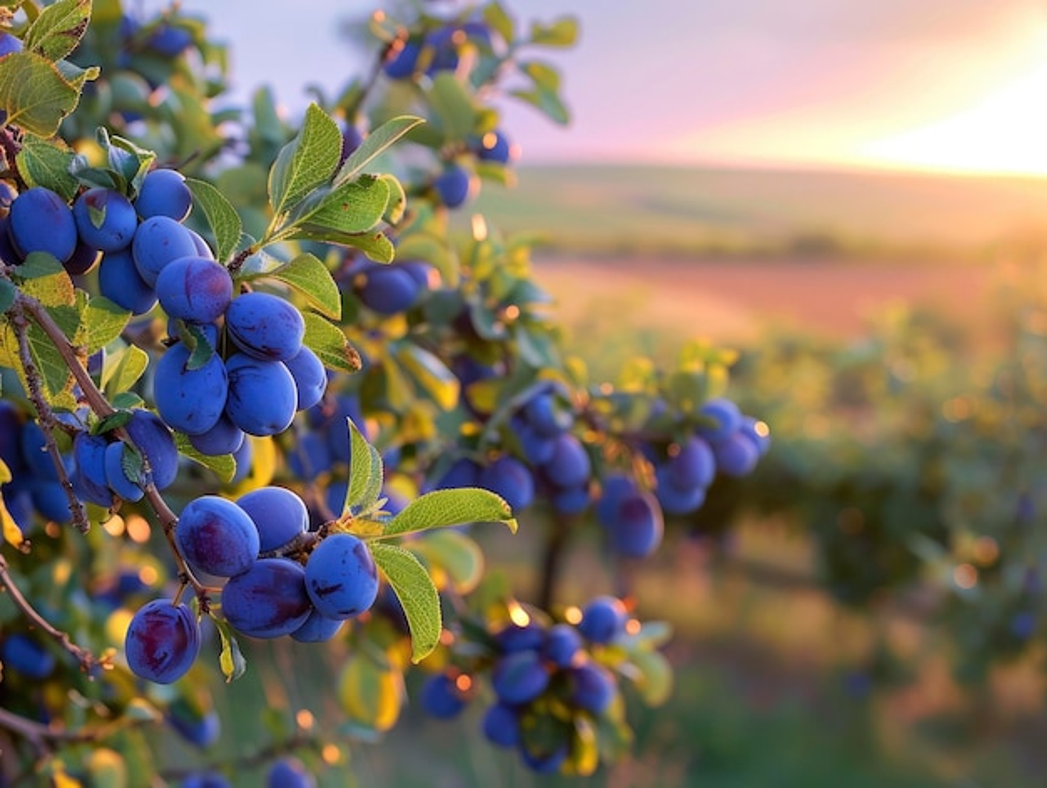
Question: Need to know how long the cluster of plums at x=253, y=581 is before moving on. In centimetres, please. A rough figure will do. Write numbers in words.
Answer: Eleven centimetres

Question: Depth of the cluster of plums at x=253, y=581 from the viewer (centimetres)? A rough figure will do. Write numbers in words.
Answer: Seventy-eight centimetres

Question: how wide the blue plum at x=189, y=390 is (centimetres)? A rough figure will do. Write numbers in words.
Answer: Three centimetres

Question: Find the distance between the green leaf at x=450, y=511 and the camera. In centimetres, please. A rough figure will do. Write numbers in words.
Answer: Seventy-eight centimetres

